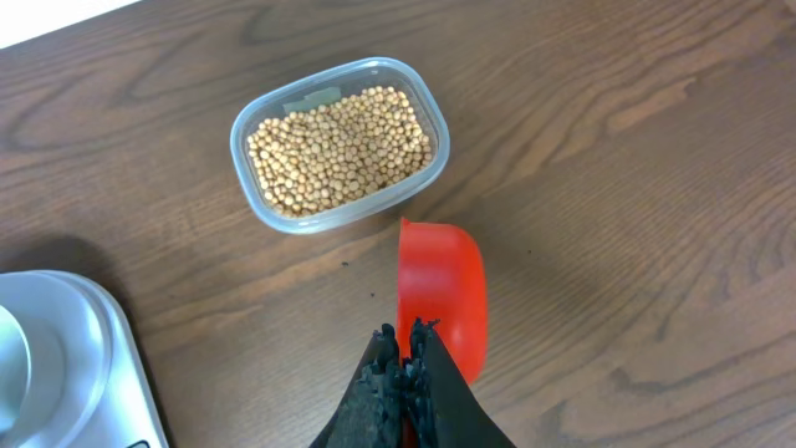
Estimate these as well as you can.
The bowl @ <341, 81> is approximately 159 mm in width.
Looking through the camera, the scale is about 292 mm away.
